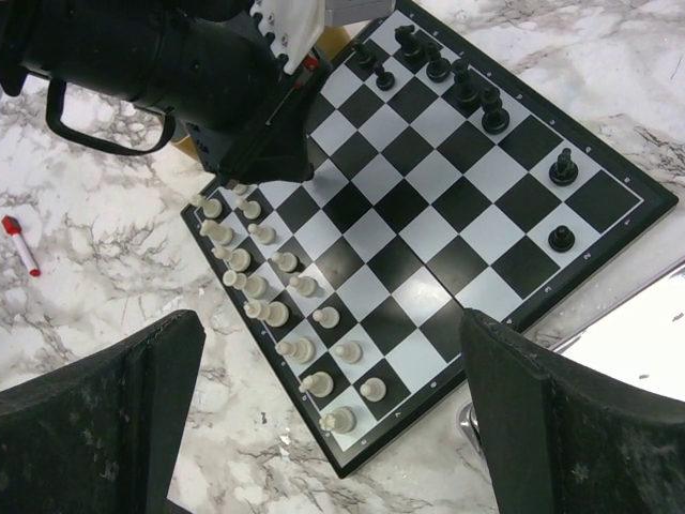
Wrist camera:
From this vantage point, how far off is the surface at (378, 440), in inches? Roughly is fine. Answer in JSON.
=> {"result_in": 12}
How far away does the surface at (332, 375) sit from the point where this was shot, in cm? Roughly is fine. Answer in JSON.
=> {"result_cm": 34}
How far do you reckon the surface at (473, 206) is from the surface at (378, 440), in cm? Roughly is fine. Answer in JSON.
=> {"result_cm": 18}
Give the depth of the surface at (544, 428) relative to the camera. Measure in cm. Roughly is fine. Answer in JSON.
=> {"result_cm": 8}
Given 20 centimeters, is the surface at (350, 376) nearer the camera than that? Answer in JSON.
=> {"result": false}
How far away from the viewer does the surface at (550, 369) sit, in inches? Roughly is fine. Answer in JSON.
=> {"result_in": 4}
